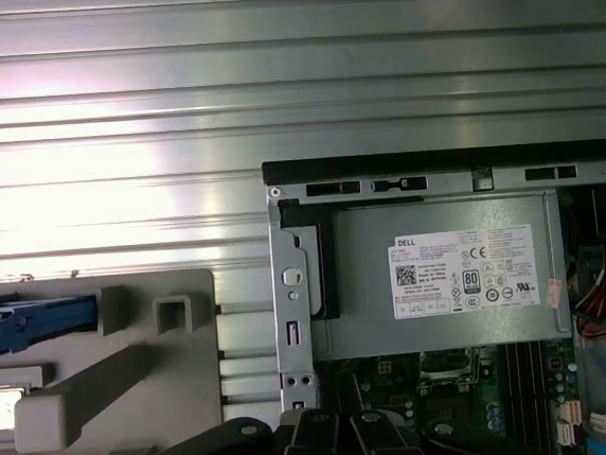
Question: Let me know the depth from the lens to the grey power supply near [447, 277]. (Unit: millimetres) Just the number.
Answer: 217

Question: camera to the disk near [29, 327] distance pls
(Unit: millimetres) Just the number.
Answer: 248

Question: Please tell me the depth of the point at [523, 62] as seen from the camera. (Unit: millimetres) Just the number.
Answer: 387

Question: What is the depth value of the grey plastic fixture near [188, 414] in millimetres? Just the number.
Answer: 361

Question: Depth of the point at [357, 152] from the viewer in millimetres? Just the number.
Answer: 381

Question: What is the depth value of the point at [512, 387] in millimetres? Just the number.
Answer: 348

